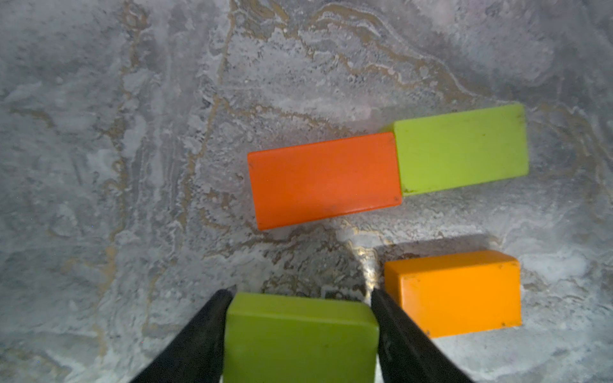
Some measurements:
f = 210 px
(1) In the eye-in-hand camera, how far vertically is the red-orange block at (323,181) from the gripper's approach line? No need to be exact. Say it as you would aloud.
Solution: Up fifty millimetres.
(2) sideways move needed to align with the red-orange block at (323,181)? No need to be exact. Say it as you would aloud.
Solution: Right nine millimetres.
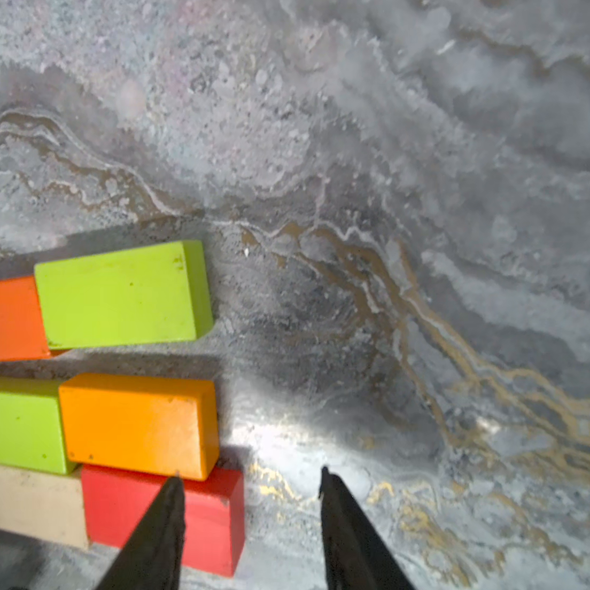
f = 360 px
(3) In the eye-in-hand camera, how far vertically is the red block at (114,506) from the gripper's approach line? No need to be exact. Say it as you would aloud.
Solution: Down thirty-eight millimetres.
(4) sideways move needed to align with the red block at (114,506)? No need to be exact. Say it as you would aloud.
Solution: Left fifty-three millimetres.
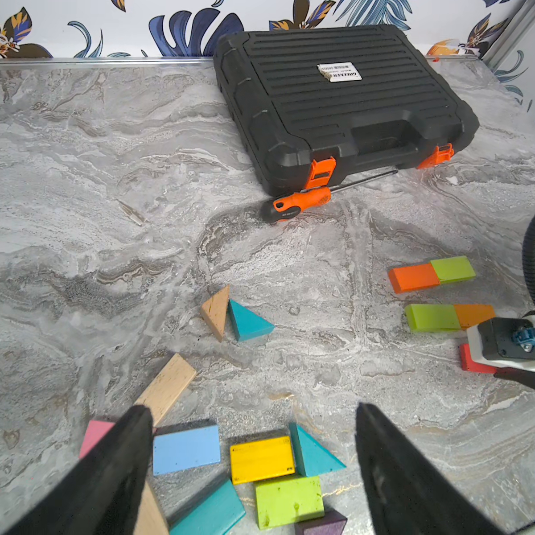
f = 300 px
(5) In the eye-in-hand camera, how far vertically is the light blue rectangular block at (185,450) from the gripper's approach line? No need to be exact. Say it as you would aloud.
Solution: Down one hundred eighty-seven millimetres.
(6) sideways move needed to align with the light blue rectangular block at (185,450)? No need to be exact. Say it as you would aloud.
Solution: Left sixty-four millimetres.
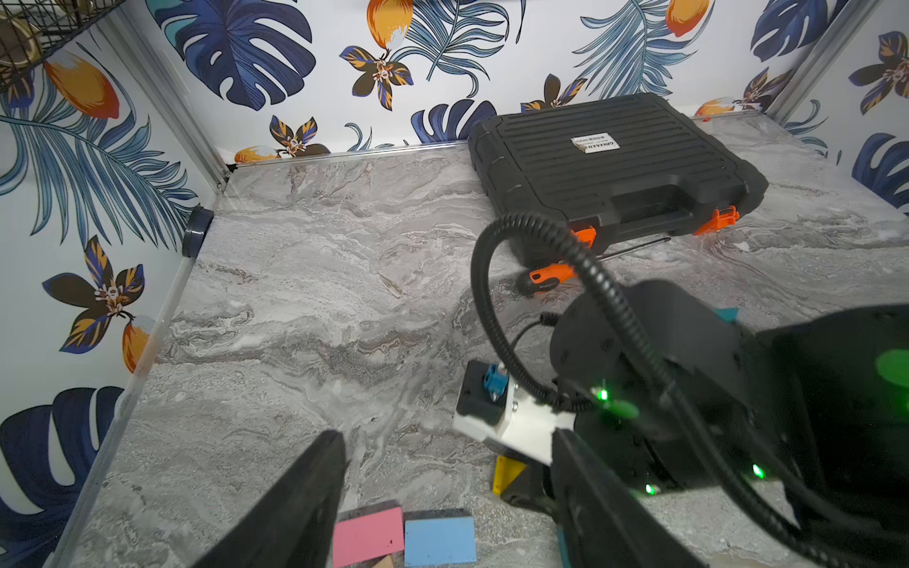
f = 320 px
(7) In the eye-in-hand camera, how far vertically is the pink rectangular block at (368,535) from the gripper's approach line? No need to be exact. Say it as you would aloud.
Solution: Down two hundred thirty-two millimetres.
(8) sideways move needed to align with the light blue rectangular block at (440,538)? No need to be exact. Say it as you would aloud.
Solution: Left seven millimetres.
